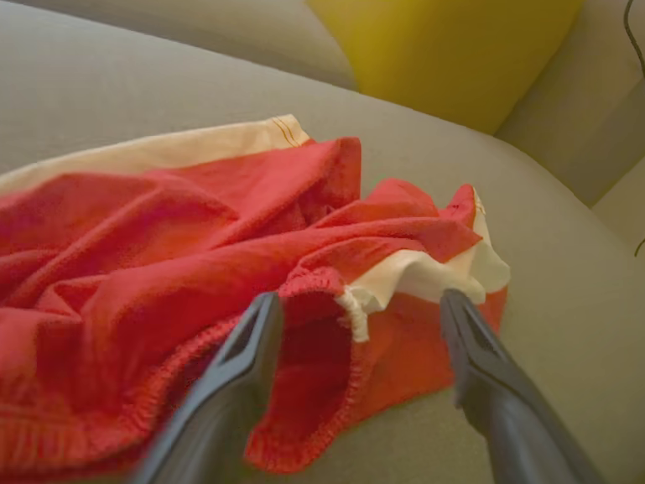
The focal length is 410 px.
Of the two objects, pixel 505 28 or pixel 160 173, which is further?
pixel 505 28

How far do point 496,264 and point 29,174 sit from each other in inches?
10.22

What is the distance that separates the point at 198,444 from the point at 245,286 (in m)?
0.103

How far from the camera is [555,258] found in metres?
0.421

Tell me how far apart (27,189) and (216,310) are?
0.092 meters

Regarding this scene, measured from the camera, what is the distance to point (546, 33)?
2.375ft

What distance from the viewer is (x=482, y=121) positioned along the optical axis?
0.827 m

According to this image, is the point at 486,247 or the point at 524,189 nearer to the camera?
the point at 486,247

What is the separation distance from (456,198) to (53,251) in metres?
0.265

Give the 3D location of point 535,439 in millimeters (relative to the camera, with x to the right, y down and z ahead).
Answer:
(34, 32, 60)

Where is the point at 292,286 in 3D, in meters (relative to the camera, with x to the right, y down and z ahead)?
(-0.011, 0.017, 0.157)

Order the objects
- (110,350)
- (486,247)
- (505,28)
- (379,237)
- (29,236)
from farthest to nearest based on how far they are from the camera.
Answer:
(505,28), (486,247), (379,237), (29,236), (110,350)

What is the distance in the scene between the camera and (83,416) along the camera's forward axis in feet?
0.437

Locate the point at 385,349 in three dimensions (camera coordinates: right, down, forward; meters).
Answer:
(0.033, 0.056, 0.207)

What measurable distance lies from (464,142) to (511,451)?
0.564 metres

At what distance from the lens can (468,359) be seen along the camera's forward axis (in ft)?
0.259

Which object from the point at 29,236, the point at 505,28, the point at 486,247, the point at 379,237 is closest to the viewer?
the point at 29,236

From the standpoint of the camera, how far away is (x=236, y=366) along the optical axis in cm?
8.4

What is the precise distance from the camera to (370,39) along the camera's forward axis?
0.771 metres

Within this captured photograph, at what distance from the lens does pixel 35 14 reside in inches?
13.35

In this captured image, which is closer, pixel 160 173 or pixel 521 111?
pixel 160 173

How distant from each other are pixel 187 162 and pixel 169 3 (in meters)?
0.445

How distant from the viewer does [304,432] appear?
6.37 inches
